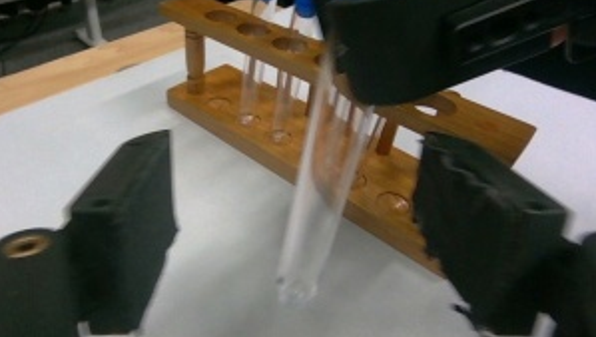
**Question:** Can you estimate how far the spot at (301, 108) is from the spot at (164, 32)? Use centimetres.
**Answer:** about 25.3 cm

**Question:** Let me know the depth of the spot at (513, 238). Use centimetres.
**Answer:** about 6.8 cm

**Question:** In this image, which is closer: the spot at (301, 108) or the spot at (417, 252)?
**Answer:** the spot at (417, 252)

